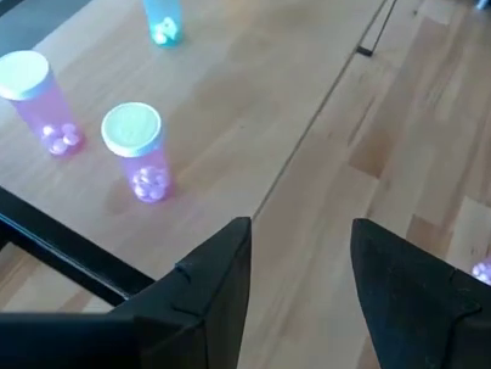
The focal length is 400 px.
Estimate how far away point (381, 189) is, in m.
0.413
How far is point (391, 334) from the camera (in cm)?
8.1
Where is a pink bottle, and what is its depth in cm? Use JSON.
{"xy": [22, 80], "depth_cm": 18.2}
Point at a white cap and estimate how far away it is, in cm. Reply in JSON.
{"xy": [133, 135], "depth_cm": 17.3}
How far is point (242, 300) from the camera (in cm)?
8.6
